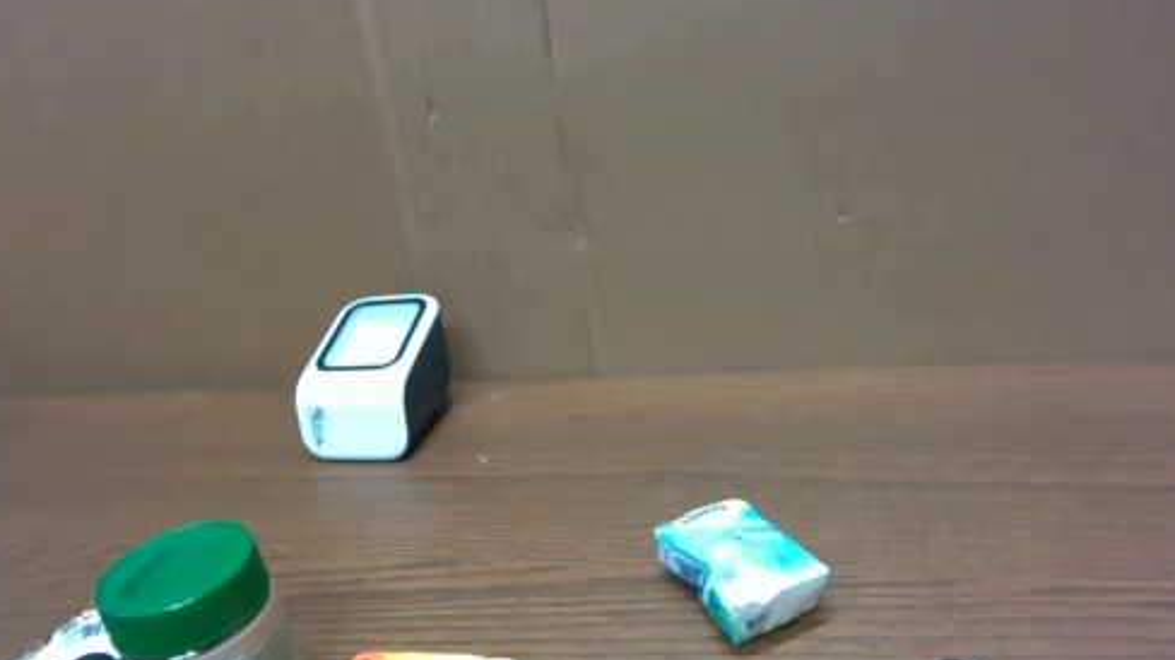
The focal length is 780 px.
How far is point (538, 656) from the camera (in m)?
0.368
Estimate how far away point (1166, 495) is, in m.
0.402
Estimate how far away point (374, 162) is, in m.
0.636
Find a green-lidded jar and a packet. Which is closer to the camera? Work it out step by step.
Green-lidded jar: at (189, 605), depth ≈ 30.4 cm
Packet: at (754, 574), depth ≈ 34.6 cm
Depths: 30.4 < 34.6
Closer: green-lidded jar
